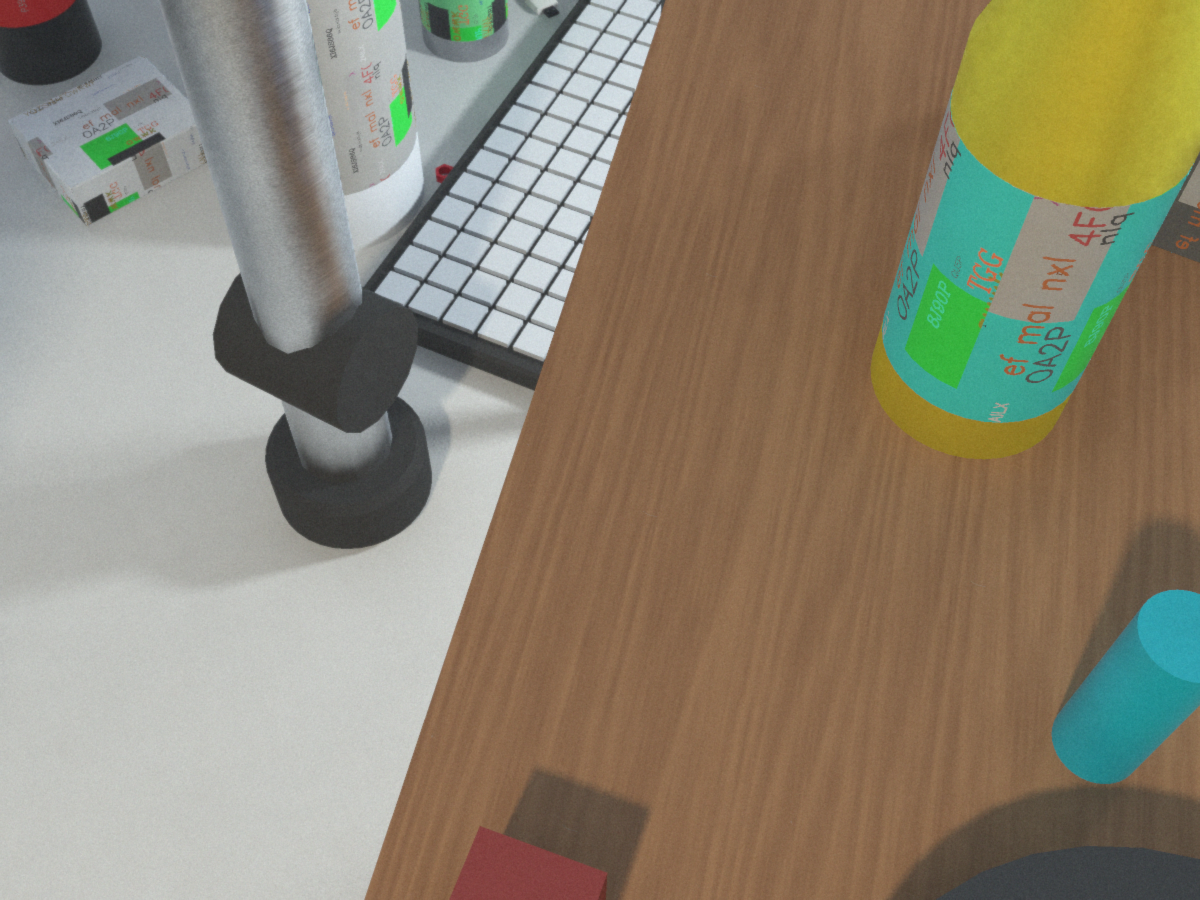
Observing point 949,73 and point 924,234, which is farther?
point 949,73

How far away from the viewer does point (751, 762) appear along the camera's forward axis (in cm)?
26.4

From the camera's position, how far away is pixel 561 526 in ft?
0.964

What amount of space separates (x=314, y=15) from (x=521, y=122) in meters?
0.171

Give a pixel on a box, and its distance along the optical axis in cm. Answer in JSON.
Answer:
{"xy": [111, 139], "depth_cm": 68.1}

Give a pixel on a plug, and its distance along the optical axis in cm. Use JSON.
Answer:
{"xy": [544, 7], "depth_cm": 78.0}

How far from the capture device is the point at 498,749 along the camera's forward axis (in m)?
0.265

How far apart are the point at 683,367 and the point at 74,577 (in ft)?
1.181

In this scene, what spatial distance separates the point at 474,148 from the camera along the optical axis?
700 mm

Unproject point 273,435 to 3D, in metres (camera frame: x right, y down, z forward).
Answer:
(-0.142, -0.006, 0.571)

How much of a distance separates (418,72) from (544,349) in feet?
0.751

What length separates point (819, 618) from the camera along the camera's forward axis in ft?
0.926

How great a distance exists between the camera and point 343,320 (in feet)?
1.570

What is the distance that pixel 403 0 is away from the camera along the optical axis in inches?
31.07

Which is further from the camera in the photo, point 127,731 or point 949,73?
point 127,731

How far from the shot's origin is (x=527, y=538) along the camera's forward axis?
29.2 centimetres

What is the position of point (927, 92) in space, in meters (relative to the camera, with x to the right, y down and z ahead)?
(0.094, -0.103, 0.376)

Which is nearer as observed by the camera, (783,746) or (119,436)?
(783,746)

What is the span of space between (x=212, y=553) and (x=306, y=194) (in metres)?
0.214
